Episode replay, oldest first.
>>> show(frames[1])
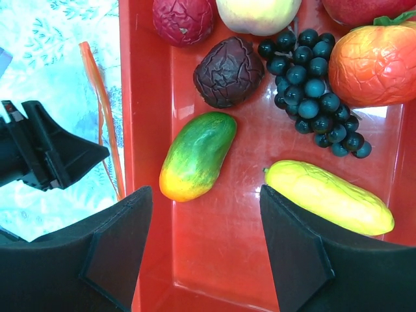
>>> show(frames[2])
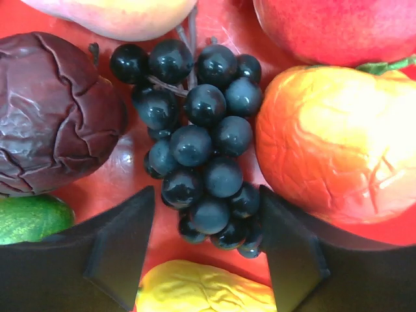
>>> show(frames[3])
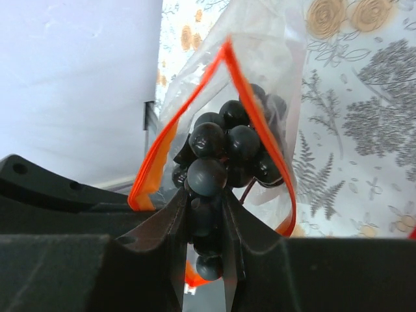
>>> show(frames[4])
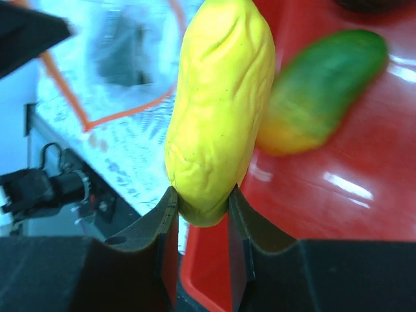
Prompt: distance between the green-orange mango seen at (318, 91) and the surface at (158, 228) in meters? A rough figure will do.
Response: Approx. 0.15 meters

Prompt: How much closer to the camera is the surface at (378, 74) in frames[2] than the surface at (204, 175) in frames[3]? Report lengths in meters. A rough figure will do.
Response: 0.03 meters

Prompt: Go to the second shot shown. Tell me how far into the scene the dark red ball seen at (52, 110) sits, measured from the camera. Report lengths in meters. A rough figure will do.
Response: Approx. 0.09 meters

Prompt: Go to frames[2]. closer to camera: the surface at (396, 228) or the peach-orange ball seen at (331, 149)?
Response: The peach-orange ball seen at (331, 149)

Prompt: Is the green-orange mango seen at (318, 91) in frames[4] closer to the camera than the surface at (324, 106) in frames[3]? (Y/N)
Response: Y

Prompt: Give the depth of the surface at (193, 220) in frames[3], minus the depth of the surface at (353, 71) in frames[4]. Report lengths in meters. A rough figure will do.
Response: -0.05 meters

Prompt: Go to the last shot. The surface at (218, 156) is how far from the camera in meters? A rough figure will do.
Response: Approx. 0.11 meters

